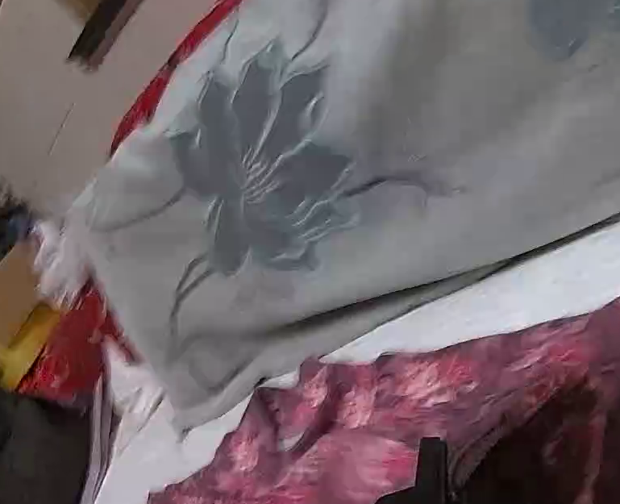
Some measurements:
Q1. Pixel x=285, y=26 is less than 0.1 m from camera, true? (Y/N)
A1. N

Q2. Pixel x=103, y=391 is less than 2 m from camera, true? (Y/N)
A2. Y

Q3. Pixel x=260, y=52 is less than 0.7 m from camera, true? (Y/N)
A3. Y

